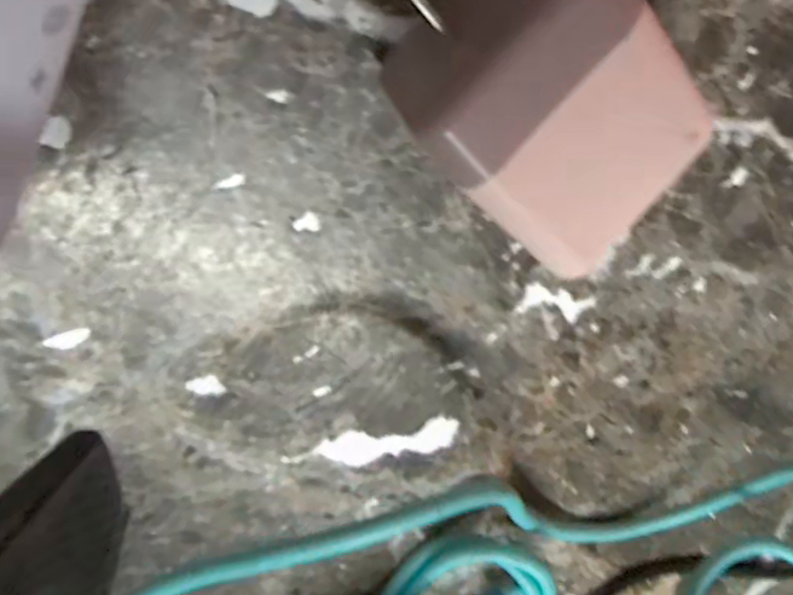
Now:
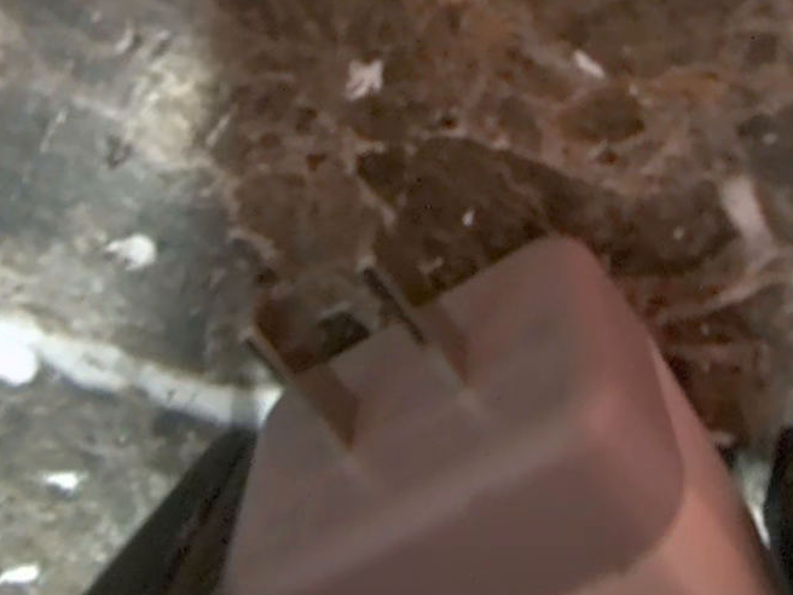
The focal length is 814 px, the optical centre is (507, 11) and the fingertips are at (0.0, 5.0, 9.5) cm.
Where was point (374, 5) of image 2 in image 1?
out of view
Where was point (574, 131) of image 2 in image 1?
out of view
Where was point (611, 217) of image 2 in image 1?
out of view
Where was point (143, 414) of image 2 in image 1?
[341, 39]
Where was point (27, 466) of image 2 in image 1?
[254, 85]
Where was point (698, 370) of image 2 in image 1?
out of view
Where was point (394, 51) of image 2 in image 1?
out of view
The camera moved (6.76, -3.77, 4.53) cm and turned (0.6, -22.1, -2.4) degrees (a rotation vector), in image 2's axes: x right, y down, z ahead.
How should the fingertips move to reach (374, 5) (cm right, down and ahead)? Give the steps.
Match in image 1: out of view, so can't triangulate
Depth: about 8.0 cm
Right of the camera = (x - centre x) * depth / focal length = (374 - 507) * 8.0 / 814 = -1.3 cm
Down from the camera = (y - centre y) * depth / focal length = (5 - 11) * 8.0 / 814 = -0.1 cm
From the fingertips = (right, down, depth) - fingertips = (-1.3, -0.1, 8.0) - (0.0, 5.0, 9.5) = (-1.3, -5.1, -1.5) cm
Between the fingers? no
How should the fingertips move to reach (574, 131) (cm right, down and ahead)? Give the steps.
Match in image 1: out of view, so can't triangulate
Depth: about 8.5 cm
Right of the camera = (x - centre x) * depth / focal length = (574 - 507) * 8.5 / 814 = 0.7 cm
Down from the camera = (y - centre y) * depth / focal length = (131 - 11) * 8.5 / 814 = 1.3 cm
From the fingertips = (right, down, depth) - fingertips = (0.7, 1.3, 8.5) - (0.0, 5.0, 9.5) = (0.7, -3.7, -1.0) cm
Between the fingers? no
